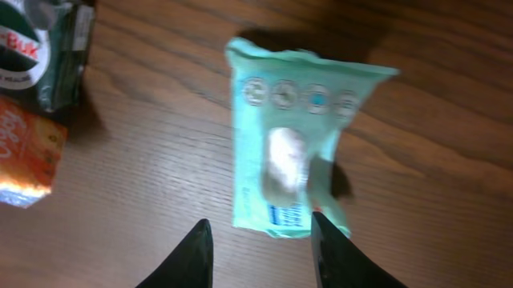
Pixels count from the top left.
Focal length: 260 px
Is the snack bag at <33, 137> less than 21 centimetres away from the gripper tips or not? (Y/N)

Y

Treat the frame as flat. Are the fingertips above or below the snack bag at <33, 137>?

below

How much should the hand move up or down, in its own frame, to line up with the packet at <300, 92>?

4.0 centimetres up

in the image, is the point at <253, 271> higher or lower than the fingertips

lower

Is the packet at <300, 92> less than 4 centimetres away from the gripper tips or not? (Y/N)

N

